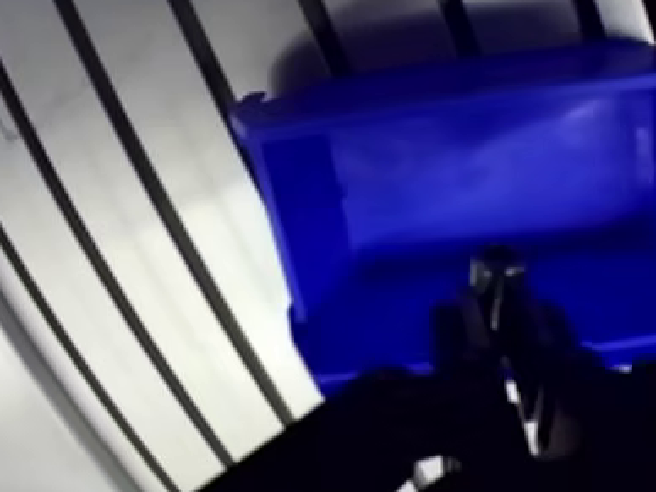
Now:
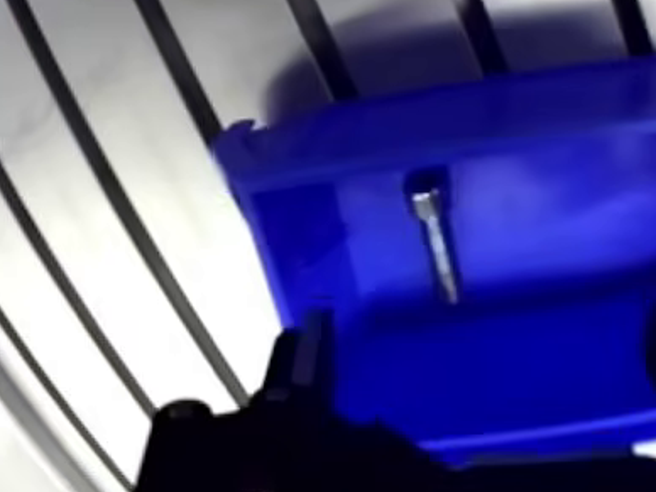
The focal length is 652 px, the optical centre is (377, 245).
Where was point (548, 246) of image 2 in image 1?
[516, 204]
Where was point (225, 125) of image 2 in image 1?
[239, 98]
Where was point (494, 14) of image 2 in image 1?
[469, 5]
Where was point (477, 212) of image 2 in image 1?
[454, 174]
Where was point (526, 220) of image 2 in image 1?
[497, 181]
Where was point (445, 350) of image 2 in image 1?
[426, 293]
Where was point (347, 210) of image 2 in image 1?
[342, 171]
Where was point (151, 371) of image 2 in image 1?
[163, 321]
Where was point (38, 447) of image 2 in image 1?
[52, 399]
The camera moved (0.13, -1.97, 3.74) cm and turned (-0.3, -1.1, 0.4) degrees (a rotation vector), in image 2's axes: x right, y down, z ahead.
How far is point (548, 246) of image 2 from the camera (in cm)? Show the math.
Same point in image 1: (516, 204)
Lens distortion: small
Corrected for the turn = (516, 204) rotated by (0.3, 1.1, -0.4) degrees = (529, 199)
Disparity in y = 199 − 246 = -47 px
Pixels from centre = 199 − 245 = -46 px
Depth = (focal length × move down − pixels from centre × move ahead) / disparity = (652 × (-1.97) − (-46) × 3.74) / (-47) = (-1284.44 − (-172.04)) / (-47) = -1112.4 / (-47) = 23.7 cm
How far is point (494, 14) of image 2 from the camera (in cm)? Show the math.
Same point in image 1: (469, 5)
Lens distortion: too large to triangulate
Depth ≈ 20.0 cm
